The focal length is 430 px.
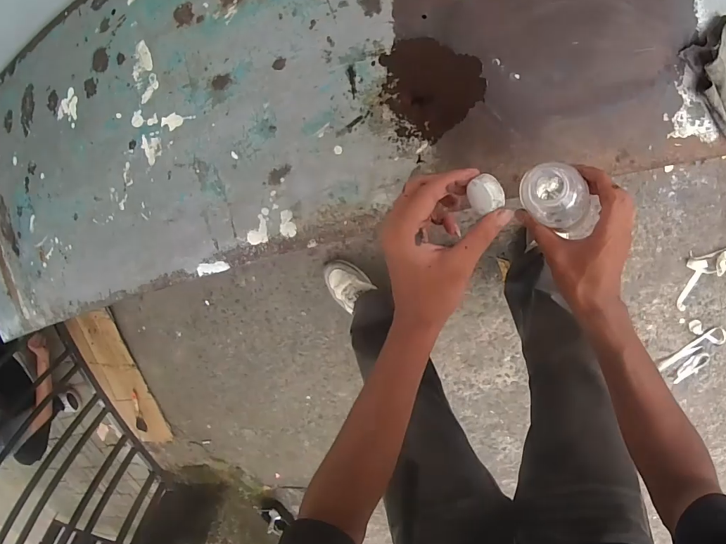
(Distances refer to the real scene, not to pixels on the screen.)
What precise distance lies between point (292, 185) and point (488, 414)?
41.88 inches

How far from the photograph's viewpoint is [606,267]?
336 mm

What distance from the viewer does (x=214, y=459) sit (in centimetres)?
160.1

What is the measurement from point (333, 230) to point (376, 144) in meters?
0.123

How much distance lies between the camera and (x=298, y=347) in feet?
4.283

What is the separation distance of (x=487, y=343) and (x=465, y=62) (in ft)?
2.974

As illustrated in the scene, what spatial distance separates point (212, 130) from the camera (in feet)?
1.734

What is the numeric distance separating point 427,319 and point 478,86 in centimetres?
29.9

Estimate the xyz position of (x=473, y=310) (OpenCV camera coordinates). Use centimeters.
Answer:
(30.2, 10.7, 116.3)

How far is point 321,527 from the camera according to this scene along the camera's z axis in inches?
13.19

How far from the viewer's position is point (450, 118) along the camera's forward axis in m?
0.483

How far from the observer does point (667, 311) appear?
3.602 feet

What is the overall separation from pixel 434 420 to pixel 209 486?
1.378m

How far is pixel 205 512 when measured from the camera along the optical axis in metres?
1.503

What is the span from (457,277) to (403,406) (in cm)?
12.3

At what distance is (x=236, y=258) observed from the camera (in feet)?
1.971

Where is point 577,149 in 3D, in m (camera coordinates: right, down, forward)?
(0.259, -0.155, 0.471)

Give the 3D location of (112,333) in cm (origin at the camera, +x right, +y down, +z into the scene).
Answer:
(-95.0, 22.2, 139.3)
